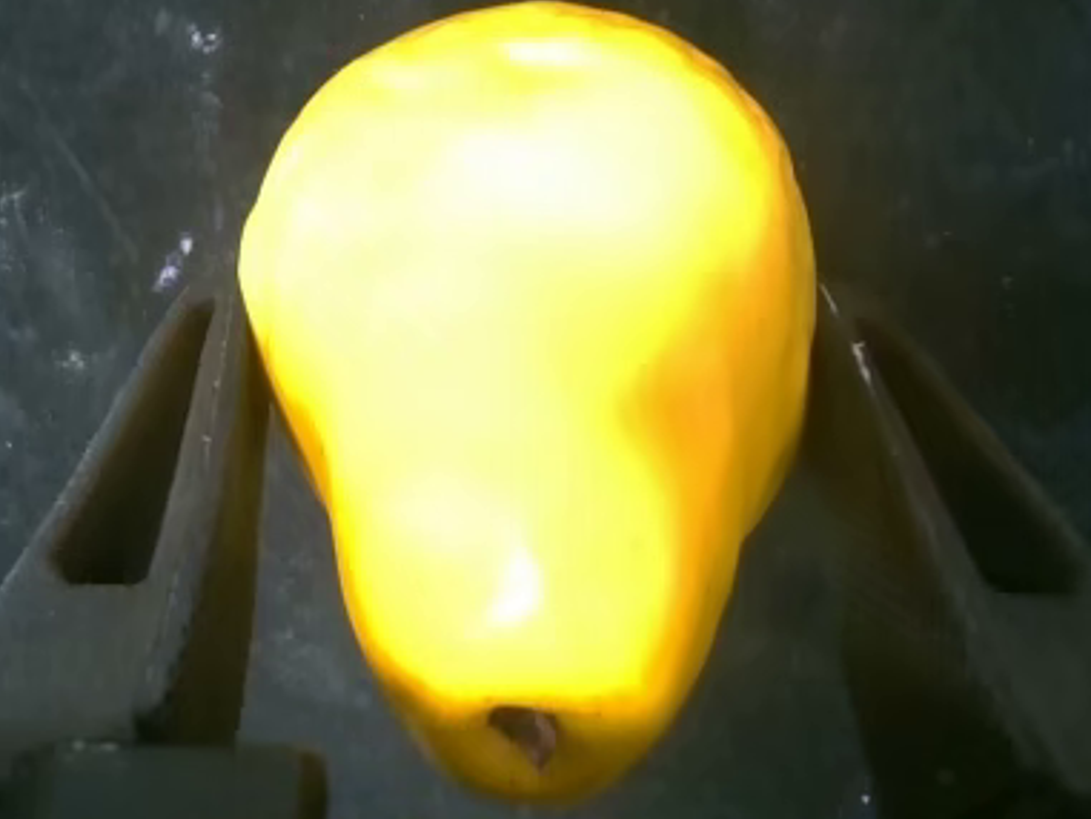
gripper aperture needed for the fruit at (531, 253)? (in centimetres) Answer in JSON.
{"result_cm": 5.8}
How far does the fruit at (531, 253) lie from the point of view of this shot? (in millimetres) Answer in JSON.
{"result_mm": 91}
